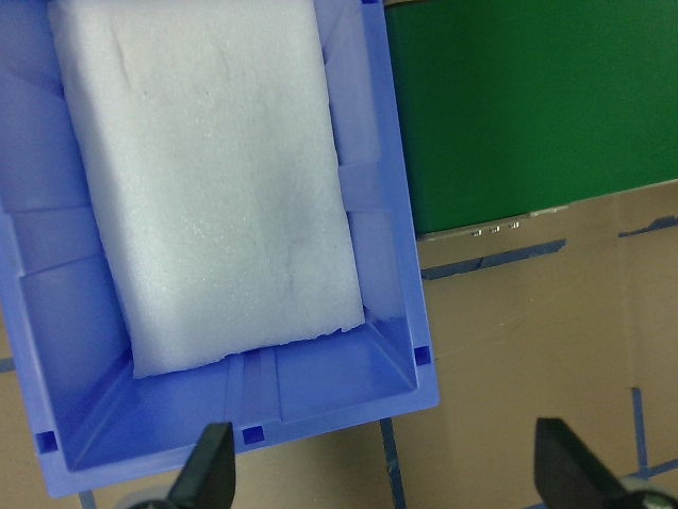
the point at (648, 326) depth estimate (mm) = 454
closest between the point at (231, 44) and the point at (625, 237) = point at (231, 44)
the point at (361, 35) vs the point at (228, 255) closest = point at (361, 35)
measured depth of the point at (408, 213) (mm) = 257
sensor-to-point at (350, 160) distance (mm) = 323
estimated 3D distance, the point at (648, 326) to the point at (350, 160) (mm) = 334
